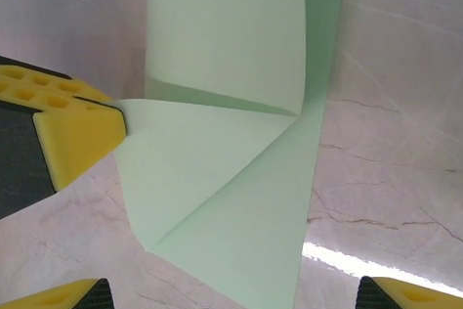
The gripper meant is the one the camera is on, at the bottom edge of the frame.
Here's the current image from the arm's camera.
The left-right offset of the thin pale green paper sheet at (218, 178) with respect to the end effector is 6 millimetres left.
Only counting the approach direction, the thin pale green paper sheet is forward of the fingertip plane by 83 millimetres.
